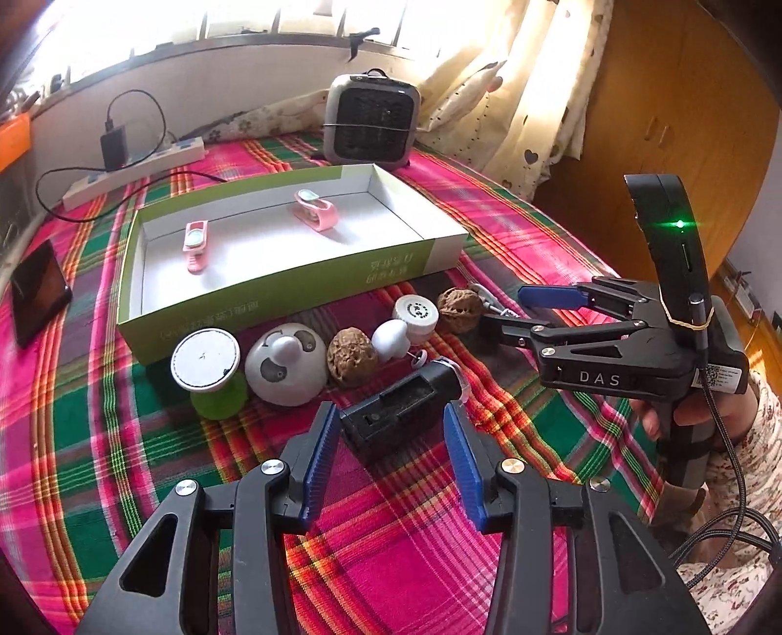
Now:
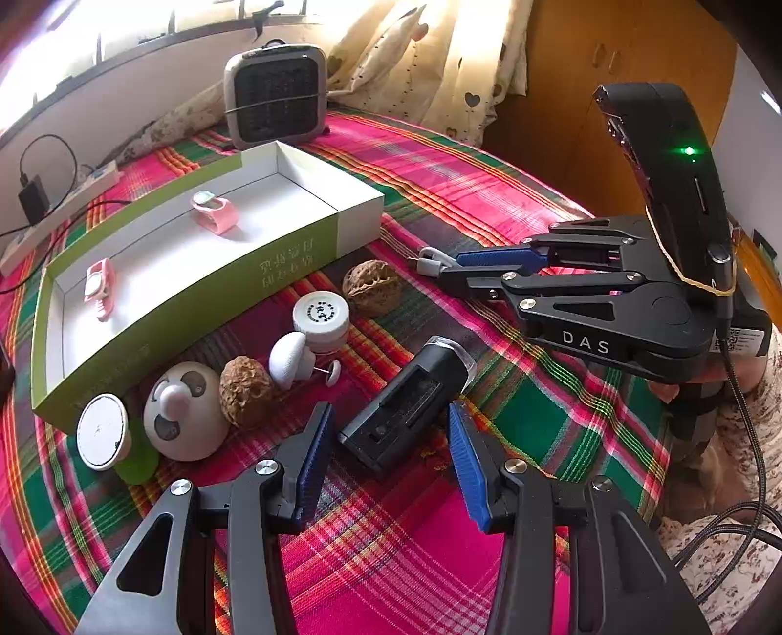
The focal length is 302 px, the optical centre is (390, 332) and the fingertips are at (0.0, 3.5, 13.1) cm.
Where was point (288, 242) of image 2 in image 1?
[392, 252]
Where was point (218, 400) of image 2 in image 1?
[326, 358]
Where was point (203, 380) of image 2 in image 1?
[313, 340]
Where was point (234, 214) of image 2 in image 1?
[335, 217]
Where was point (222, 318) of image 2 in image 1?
[325, 298]
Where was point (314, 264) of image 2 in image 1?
[405, 275]
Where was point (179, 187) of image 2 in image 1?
[279, 180]
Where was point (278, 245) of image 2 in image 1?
[383, 252]
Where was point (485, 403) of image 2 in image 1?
[527, 406]
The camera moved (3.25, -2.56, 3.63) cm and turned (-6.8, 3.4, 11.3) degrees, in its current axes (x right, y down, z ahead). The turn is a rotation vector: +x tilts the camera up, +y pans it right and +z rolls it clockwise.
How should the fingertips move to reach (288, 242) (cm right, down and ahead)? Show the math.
In image 1: (392, 252)
Lens distortion: too large to triangulate
Depth ≈ 14.3 cm
Right of the camera ≈ -5.2 cm
Down from the camera ≈ -4.6 cm
From the fingertips = (right, down, depth) - fingertips = (-5.2, -4.6, 14.3) - (0.0, 3.5, 13.1) = (-5.2, -8.1, 1.2) cm
Between the fingers? no
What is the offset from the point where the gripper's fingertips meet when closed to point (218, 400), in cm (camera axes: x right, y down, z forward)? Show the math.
In image 1: (326, 358)
Lens distortion: too large to triangulate
Depth ≈ 11.1 cm
Right of the camera ≈ -7.3 cm
Down from the camera ≈ 2.9 cm
From the fingertips = (right, down, depth) - fingertips = (-7.3, 2.9, 11.1) - (0.0, 3.5, 13.1) = (-7.3, -0.6, -2.0) cm
Between the fingers? no
